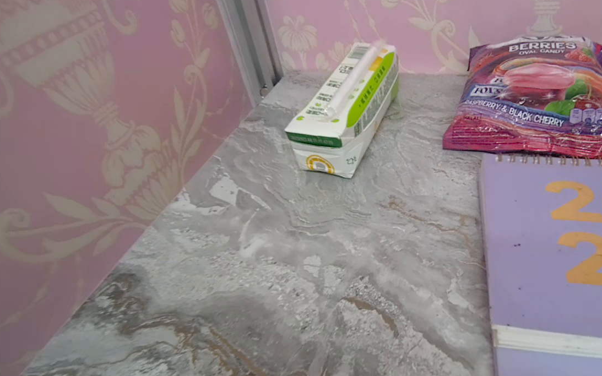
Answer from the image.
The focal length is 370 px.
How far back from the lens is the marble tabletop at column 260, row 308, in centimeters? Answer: 21.9 cm
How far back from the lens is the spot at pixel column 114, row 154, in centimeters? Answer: 34.7 cm
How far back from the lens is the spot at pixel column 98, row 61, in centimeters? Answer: 33.5 cm
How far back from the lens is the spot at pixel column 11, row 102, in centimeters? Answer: 28.5 cm
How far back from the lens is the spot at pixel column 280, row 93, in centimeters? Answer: 42.6 cm
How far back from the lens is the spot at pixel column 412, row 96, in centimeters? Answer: 36.5 cm
